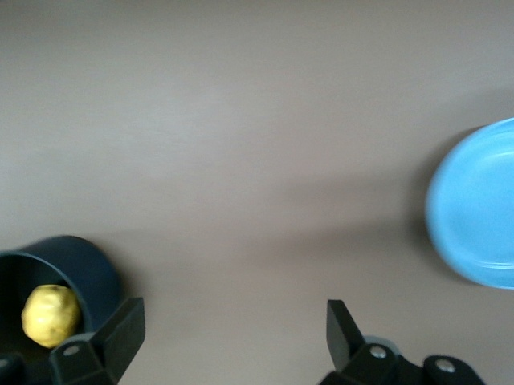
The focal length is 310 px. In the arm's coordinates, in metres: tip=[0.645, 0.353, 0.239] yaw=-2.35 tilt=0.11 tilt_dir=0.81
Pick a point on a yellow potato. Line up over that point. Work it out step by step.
Yellow potato: at (50, 314)
Spot straight below the gripper: (269, 217)
Gap right in the picture ≈ -0.264 m
Gap up in the picture ≈ -0.108 m
Picture right, in the arm's axes = (cos(yaw), sin(yaw)) = (cos(-2.35), sin(-2.35)) = (-0.703, -0.711)
Picture up, in the arm's axes = (-sin(yaw), cos(yaw)) = (0.711, -0.703)
Move = gap right · picture right + gap up · picture up = -0.264 · (-0.703, -0.711) + (-0.108) · (0.711, -0.703) = (0.109, 0.264) m
Target = tip + move = (0.645, 0.353) + (0.109, 0.264) = (0.754, 0.617) m
Distance to move = √(0.109² + 0.264²) = 0.286 m
Lined up to begin with (within 0.02 m)? 0.286 ≥ 0.02, so no
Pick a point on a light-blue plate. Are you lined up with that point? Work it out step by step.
Light-blue plate: at (470, 198)
Spot straight below the gripper: (269, 217)
Gap right in the picture ≈ 0.235 m
Gap up in the picture ≈ 0.027 m
Picture right, in the arm's axes = (cos(yaw), sin(yaw)) = (cos(-2.35), sin(-2.35)) = (-0.703, -0.711)
Picture up, in the arm's axes = (-sin(yaw), cos(yaw)) = (0.711, -0.703)
Move = gap right · picture right + gap up · picture up = 0.235 · (-0.703, -0.711) + 0.027 · (0.711, -0.703) = (-0.146, -0.186) m
Target = tip + move = (0.645, 0.353) + (-0.146, -0.186) = (0.499, 0.167) m
Distance to move = √((-0.146)² + (-0.186)²) = 0.236 m
Lined up (within 0.02 m)? 0.236 ≥ 0.02, so no
